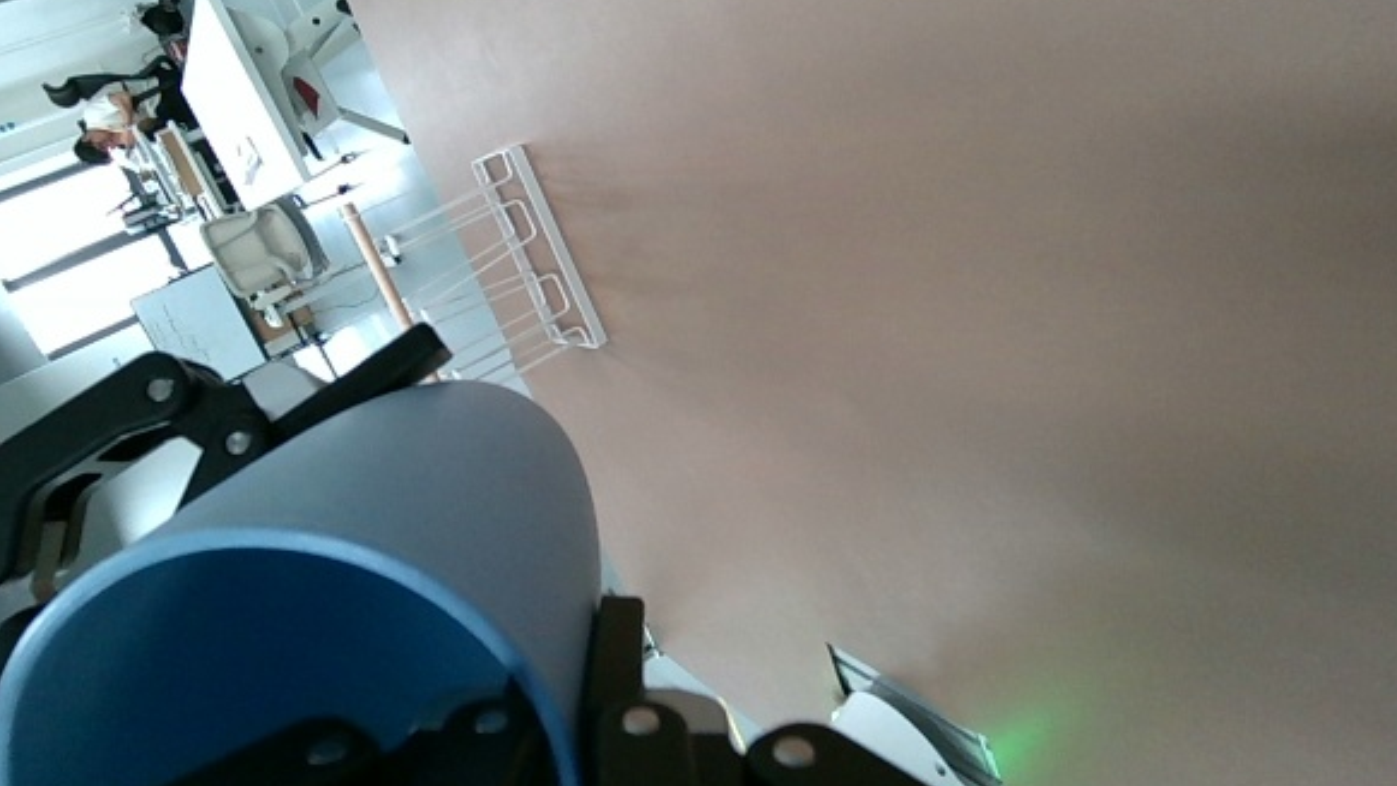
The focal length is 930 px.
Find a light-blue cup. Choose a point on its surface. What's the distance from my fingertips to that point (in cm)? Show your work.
Where the fingertips would meet: at (594, 652), depth ≈ 16.4 cm
Light-blue cup: at (400, 563), depth ≈ 11.5 cm
Forward = object depth - fingertip depth = 11.5 - 16.4 = -4.9 cm
Right of the fingertips ≈ -2.1 cm
Down from the fingertips ≈ -2.9 cm
Straight-line distance = sqrt(forward^2 + right^2 + down^2) = sqrt((-4.9)^2 + (-2.1)^2 + (-2.9)^2) = 6.1 cm
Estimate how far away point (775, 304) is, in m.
0.685
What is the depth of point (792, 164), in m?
0.589
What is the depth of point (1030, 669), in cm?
63.5
